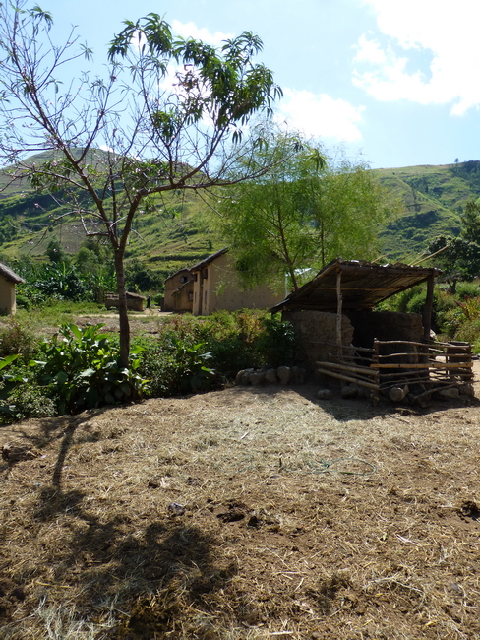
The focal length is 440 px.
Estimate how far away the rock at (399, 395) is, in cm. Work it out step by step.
Edge pixels: (387, 393), (407, 393)
Physical size ≈ 30.7 cm
Apparent size = 407 - 387 = 20 px
Distance = focal length × physical size / apparent size = 440 × 30.7 / 20 = 675.4 cm
